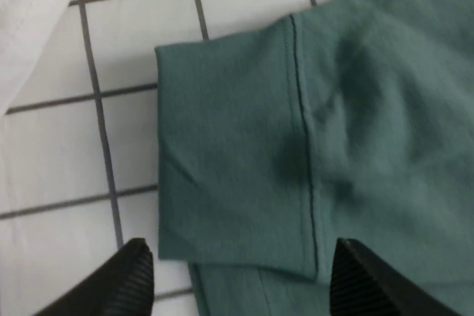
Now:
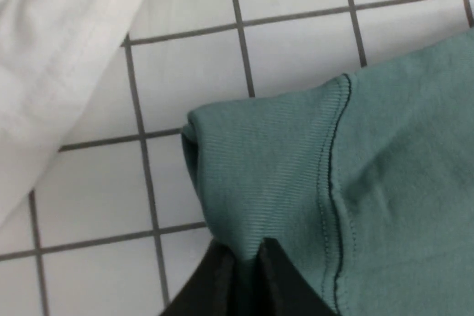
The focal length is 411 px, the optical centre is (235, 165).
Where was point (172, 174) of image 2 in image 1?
[129, 135]
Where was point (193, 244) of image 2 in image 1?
[151, 206]
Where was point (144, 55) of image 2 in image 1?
[97, 12]
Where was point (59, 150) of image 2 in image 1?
[10, 112]
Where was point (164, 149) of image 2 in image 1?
[119, 108]
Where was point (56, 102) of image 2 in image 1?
[4, 56]
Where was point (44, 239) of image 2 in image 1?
out of view
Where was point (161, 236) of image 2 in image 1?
[118, 199]
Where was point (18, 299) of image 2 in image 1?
out of view
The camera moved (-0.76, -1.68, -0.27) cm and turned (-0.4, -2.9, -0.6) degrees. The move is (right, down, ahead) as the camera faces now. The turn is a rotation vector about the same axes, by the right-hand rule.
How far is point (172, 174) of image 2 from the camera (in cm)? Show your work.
Same point in image 1: (129, 135)
Lens distortion: small
Corrected for the turn = (129, 135) rotated by (0.4, 2.9, 0.6) degrees = (151, 131)
Parallax in y = 131 - 174 = -43 px
Pixels from centre = 131 - 165 = -34 px
Depth = (focal length × move down - pixels from centre × move ahead) / parallax = (411 × (-1.68) - (-34) × (-0.27)) / (-43) = (-690.48 - 9.18) / (-43) = -699.66 / (-43) = 16.3 cm
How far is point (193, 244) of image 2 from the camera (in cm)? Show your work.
Same point in image 1: (151, 206)
Lens distortion: small
Corrected for the turn = (151, 206) rotated by (0.4, 2.9, 0.6) degrees = (172, 202)
Parallax in y = 202 - 244 = -42 px
Pixels from centre = 202 - 165 = 37 px
Depth = (focal length × move down - pixels from centre × move ahead) / parallax = (411 × (-1.68) - 37 × (-0.27)) / (-42) = (-690.48 - (-9.99)) / (-42) = -680.49 / (-42) = 16.2 cm
